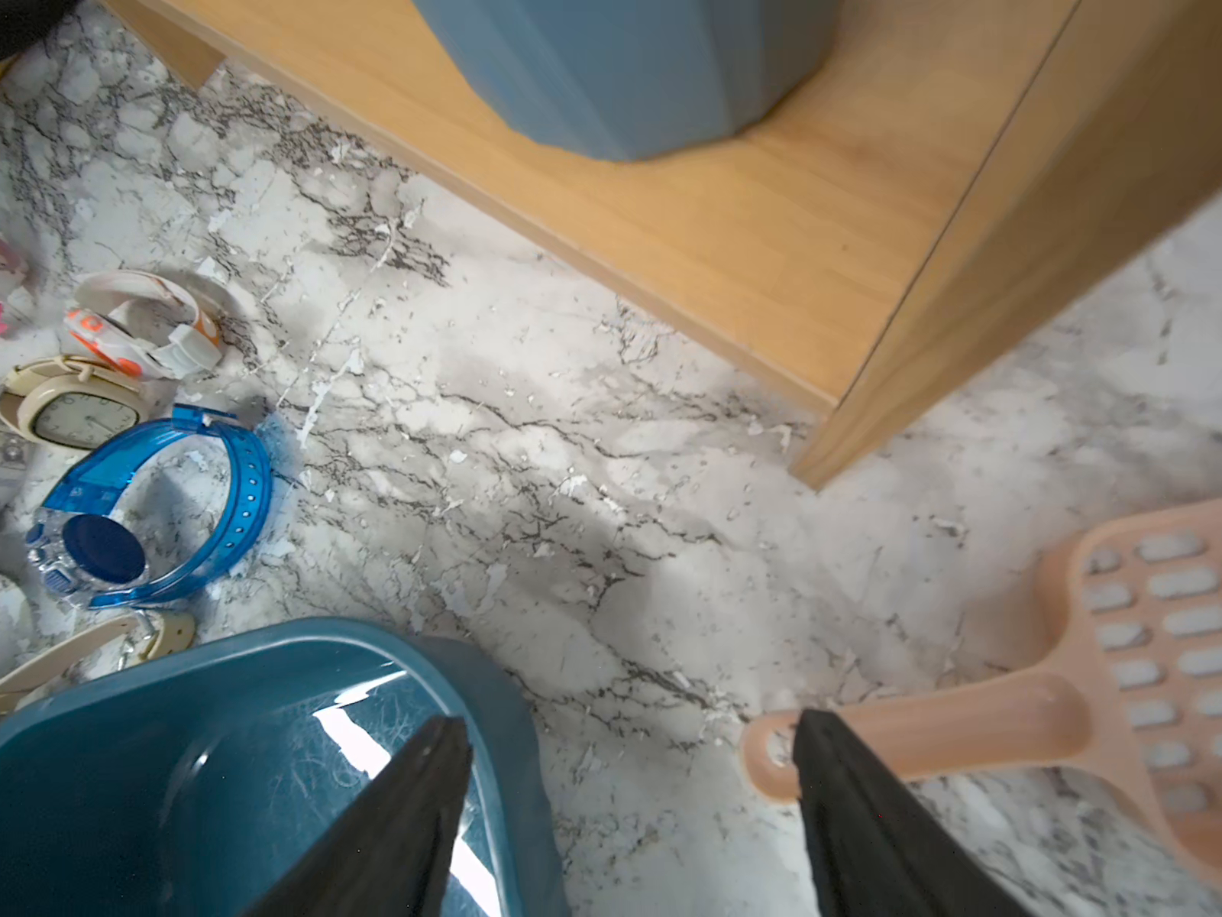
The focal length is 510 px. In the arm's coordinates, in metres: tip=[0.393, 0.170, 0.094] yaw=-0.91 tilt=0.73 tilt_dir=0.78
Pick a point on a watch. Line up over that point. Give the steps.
Watch: at (69, 403)
Going straight down, the gripper lands at: (644, 681)
Error right in the image ≈ -0.228 m
Error up in the image ≈ 0.095 m
Image right, in the arm's axes = (cos(yaw), sin(yaw)) = (cos(-0.91), sin(-0.91)) = (0.614, -0.790)
Image up, in the arm's axes = (-sin(yaw), cos(yaw)) = (0.790, 0.614)
Move = error right × image right + error up × image up = -0.228 × (0.614, -0.790) + 0.095 × (0.790, 0.614) = (-0.065, 0.238) m
Target = tip + move = (0.393, 0.170) + (-0.065, 0.238) = (0.328, 0.408) m
Length of the move = √((-0.065)² + 0.238²) = 0.247 m
Lined up before the move (within 0.02 m)? 0.247 ≥ 0.02, so no
